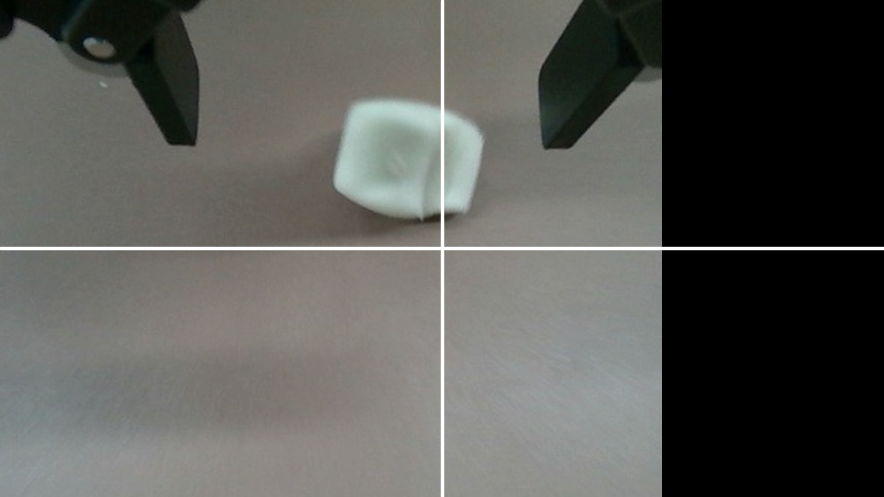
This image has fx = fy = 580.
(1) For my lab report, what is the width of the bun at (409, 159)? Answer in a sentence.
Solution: That'd be about 5.7 cm.
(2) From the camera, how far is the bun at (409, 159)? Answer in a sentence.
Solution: It's roughly 23.9 cm from the lens.
